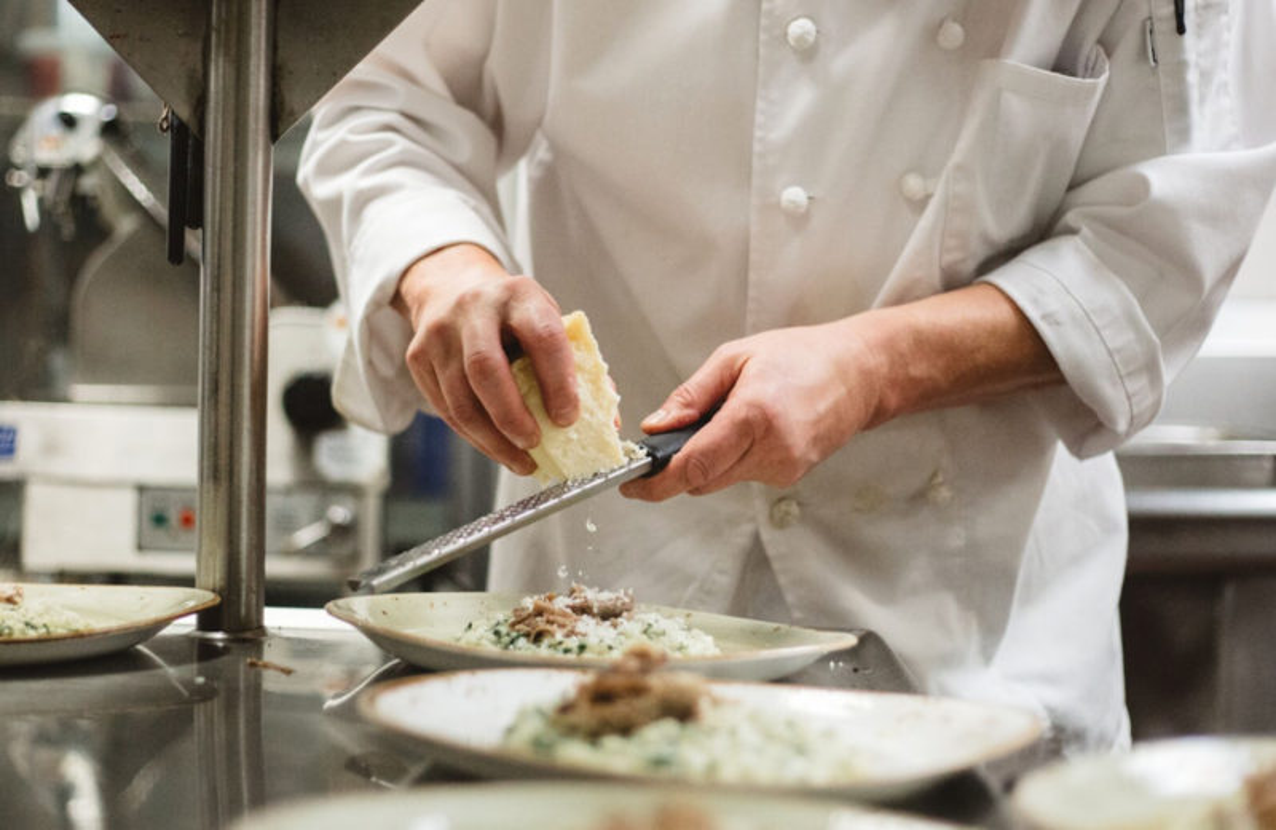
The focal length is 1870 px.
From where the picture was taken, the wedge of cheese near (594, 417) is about 4 feet away.
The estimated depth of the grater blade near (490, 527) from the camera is 3 feet.
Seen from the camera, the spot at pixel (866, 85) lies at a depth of 4 feet.
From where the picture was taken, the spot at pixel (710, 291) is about 5 feet away.
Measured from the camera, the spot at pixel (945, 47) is 4 feet away.
